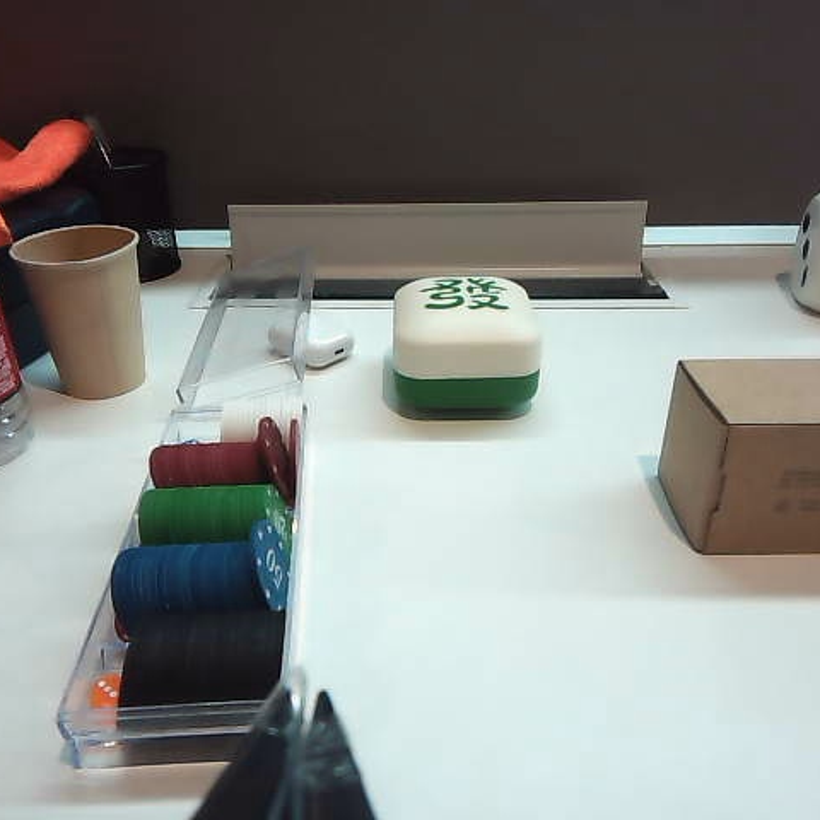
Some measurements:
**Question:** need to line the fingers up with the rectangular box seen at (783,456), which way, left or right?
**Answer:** right

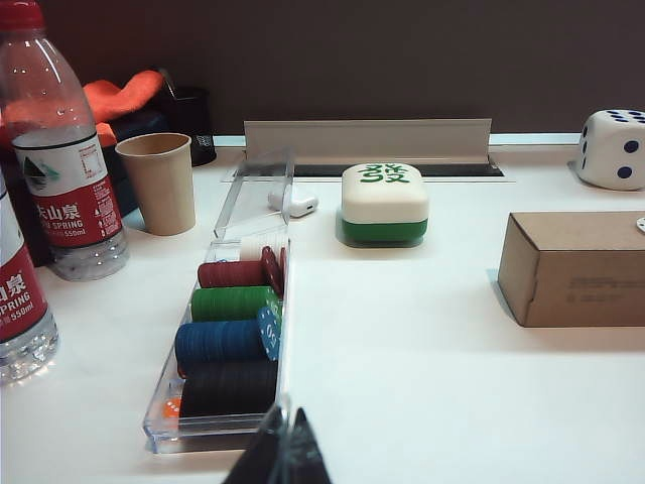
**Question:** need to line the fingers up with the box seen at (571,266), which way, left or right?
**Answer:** right

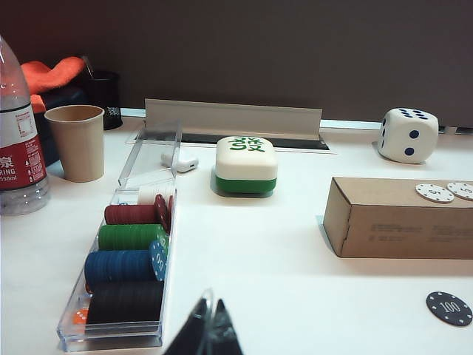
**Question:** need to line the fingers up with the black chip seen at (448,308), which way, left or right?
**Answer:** right

